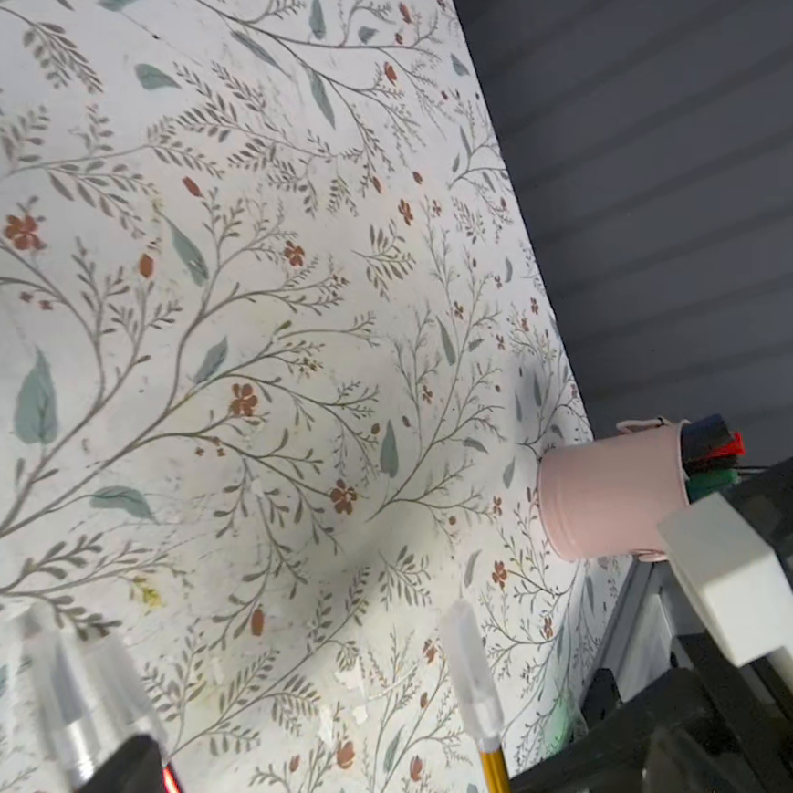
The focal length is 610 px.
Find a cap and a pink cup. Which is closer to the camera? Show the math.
Cap: at (469, 681), depth ≈ 17.7 cm
Pink cup: at (610, 484), depth ≈ 47.3 cm
Comparison: 17.7 < 47.3
Closer: cap
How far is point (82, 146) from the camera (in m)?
0.247
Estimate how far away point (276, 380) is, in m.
0.305
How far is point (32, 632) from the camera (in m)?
0.199
